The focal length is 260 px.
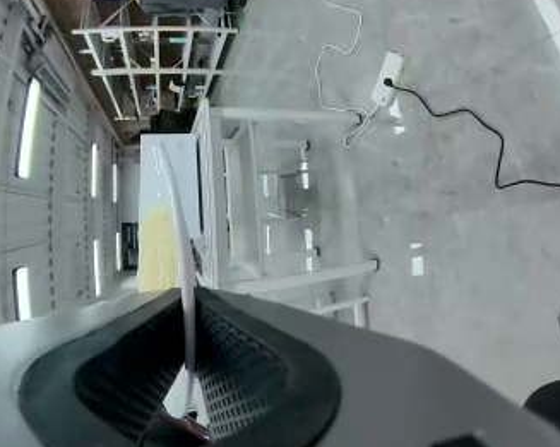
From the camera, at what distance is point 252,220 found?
111.3 centimetres

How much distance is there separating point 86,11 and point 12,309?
3.767 m

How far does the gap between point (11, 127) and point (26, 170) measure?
29.84 inches

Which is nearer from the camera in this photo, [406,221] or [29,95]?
[406,221]

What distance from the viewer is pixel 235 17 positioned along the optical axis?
8.181 feet

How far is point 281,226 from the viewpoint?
2.164 metres

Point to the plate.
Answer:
(182, 226)

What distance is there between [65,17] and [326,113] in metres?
3.735

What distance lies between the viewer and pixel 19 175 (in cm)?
169.9

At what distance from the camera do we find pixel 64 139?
3125 millimetres

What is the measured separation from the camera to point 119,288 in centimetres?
420.9

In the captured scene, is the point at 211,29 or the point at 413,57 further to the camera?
the point at 211,29

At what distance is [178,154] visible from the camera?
0.979 metres

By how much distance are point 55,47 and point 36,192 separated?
2.220 metres

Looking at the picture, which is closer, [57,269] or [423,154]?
[423,154]

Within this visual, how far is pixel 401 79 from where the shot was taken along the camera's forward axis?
96.6cm

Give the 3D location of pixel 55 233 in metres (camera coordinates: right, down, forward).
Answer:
(-3.501, 0.350, 3.183)

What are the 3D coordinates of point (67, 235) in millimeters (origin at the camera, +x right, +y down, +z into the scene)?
(-3431, 372, 3400)
